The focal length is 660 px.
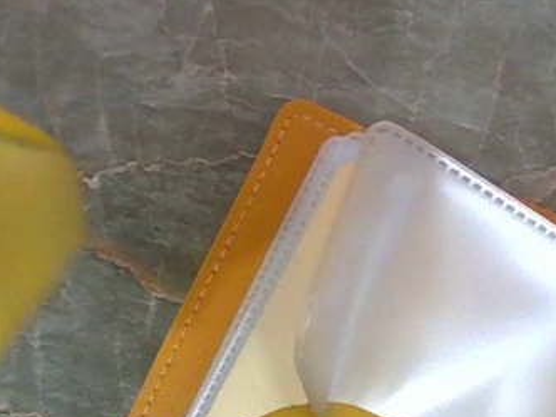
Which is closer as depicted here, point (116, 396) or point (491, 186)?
point (491, 186)

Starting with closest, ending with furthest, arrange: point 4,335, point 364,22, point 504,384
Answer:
point 4,335
point 504,384
point 364,22

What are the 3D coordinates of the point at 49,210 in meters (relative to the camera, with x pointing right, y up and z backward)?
(-0.028, 0.000, -0.083)

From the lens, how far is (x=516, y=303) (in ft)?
0.383

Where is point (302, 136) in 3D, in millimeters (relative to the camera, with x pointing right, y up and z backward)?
(5, 15, -137)

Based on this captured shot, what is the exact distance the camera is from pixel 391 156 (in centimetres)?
13.0

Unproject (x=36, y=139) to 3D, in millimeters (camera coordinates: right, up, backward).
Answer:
(-31, 9, -86)

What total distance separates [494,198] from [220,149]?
0.194 ft

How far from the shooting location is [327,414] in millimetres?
86

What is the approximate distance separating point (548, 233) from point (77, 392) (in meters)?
0.106

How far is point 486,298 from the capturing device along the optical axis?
0.389 feet

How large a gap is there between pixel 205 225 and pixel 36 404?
0.188 feet

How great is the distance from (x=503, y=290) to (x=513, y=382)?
0.054 feet

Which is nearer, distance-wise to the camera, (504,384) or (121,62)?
(504,384)

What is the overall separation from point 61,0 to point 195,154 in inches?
2.17

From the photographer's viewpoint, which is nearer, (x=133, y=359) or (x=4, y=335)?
(x=4, y=335)

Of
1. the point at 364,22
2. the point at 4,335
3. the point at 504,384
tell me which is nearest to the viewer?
the point at 4,335

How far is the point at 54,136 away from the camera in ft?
0.523

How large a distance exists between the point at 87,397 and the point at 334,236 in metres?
0.067

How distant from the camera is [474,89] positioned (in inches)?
4.99

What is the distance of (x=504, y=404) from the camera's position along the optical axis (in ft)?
0.378

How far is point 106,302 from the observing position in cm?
15.0

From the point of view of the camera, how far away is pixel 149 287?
5.77 inches
